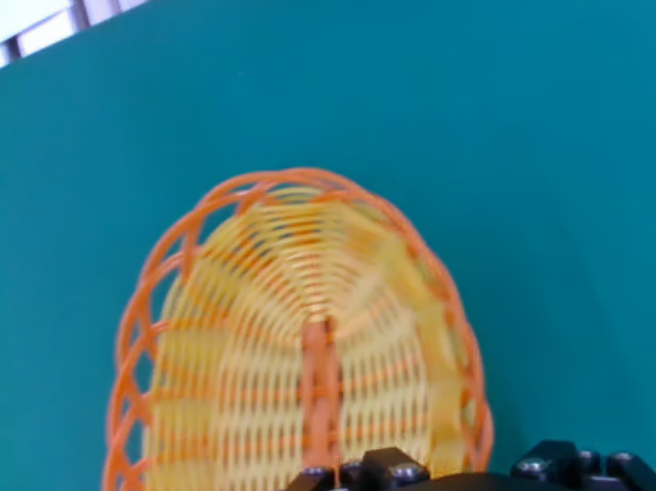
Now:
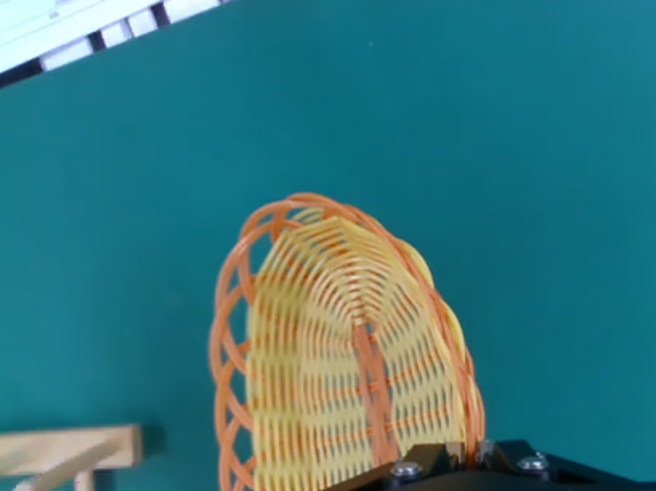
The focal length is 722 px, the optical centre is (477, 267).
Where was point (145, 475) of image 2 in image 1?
out of view
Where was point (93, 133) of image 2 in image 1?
out of view
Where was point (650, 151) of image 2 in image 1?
[602, 264]
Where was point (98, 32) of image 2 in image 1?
out of view
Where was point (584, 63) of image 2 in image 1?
[507, 136]
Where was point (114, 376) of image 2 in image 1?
out of view
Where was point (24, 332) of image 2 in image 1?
out of view
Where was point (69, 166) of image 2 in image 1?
out of view
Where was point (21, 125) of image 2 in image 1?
out of view
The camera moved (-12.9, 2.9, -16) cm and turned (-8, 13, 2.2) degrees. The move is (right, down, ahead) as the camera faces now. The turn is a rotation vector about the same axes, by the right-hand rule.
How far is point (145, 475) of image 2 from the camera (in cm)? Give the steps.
In image 1: out of view, so can't triangulate
Estimated depth ≈ 44.4 cm
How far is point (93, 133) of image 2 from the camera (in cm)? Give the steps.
In image 1: out of view, so can't triangulate
Estimated depth ≈ 44.0 cm
